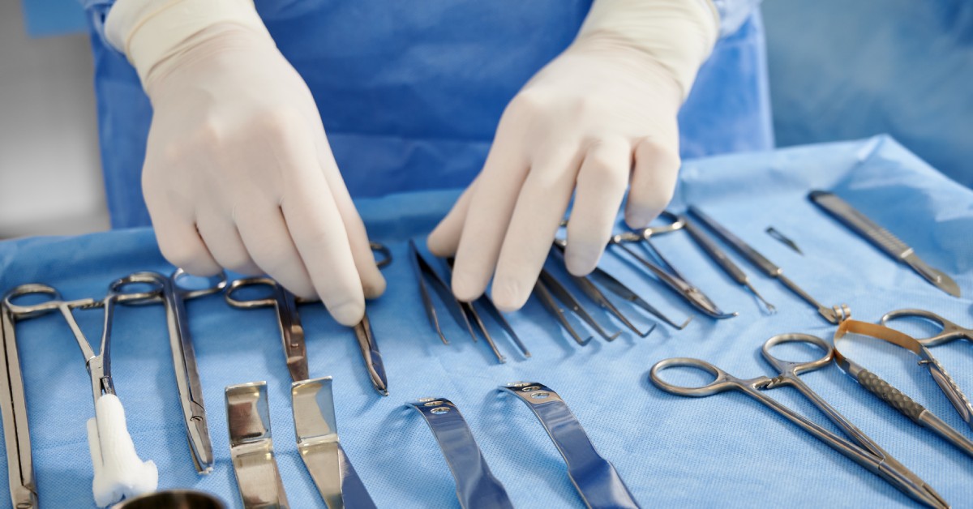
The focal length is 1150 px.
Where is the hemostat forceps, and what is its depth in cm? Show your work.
Pixel: (667, 267)
Edge pixels: (636, 231), (718, 318)
Size in the image = sqrt((718 - 636)**2 + (318 - 231)**2) = 120 px
Physical size ~ 8.0 cm
Distance = focal length * physical size / size in the image = 1150 * 8.0 / 120 = 76.7 cm
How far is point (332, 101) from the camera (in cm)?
88.4
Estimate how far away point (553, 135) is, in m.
0.729
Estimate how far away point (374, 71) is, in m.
0.869
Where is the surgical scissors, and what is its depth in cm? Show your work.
Pixel: (181, 352)
Edge pixels: (165, 276), (206, 473)
Size in the image = sqrt((206 - 165)**2 + (473 - 276)**2) = 201 px
Physical size ~ 11.6 cm
Distance = focal length * physical size / size in the image = 1150 * 11.6 / 201 = 66.4 cm
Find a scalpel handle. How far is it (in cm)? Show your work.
Pixel: (860, 224)
Edge pixels: (812, 190), (908, 255)
Size in the image = sqrt((908 - 812)**2 + (255 - 190)**2) = 116 px
Physical size ~ 8.4 cm
Distance = focal length * physical size / size in the image = 1150 * 8.4 / 116 = 83.3 cm
